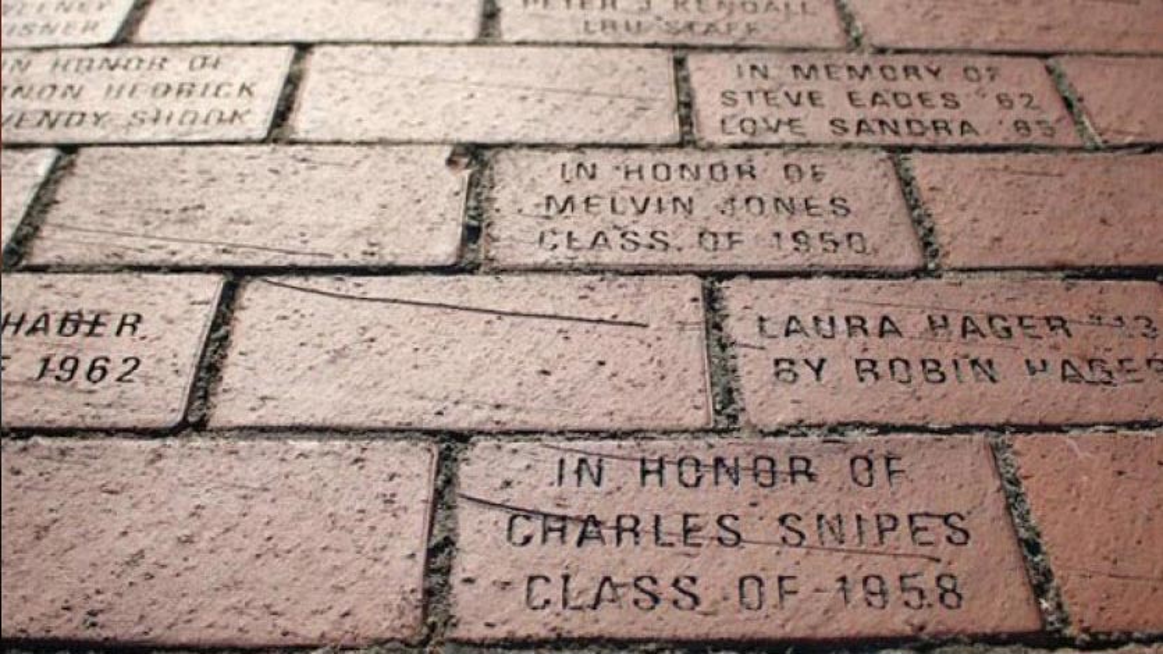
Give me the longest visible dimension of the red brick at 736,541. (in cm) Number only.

20.4

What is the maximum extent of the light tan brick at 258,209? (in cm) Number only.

18.5

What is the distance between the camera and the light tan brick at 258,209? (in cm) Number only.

65.0

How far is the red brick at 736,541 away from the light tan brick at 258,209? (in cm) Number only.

26.6

